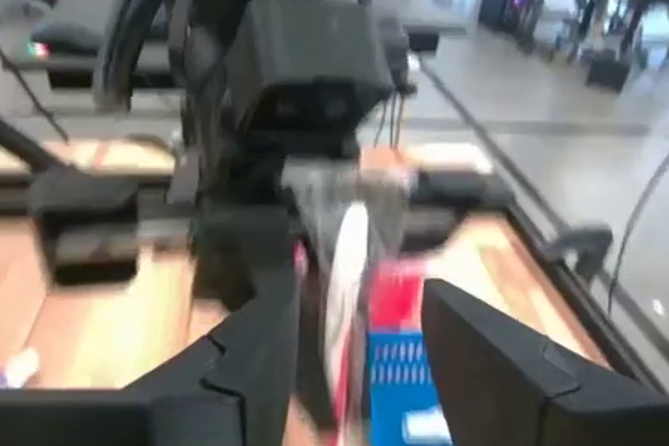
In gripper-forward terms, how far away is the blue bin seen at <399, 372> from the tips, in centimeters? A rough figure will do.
That'd be 23 cm.

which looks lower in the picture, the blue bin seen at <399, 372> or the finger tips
The blue bin seen at <399, 372> is lower in the picture.

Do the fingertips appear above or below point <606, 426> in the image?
The fingertips appear above point <606, 426> in the image.

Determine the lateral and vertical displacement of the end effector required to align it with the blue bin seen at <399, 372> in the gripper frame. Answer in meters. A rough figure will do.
Move 0.05 m to the right and 0.21 m down.

